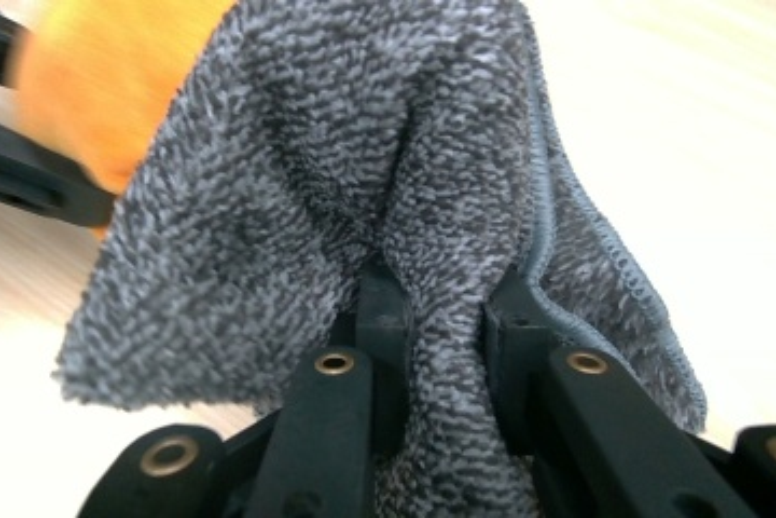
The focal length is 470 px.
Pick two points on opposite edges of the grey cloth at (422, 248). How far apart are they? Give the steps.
Actual size ≈ 12.8 cm
Endpoints: (152, 147), (675, 343)
Apparent size = √((675 − 152)² + (343 − 147)²) = 559 px
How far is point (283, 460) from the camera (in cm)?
5.3
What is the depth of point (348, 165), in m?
0.089
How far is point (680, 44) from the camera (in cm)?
24.9
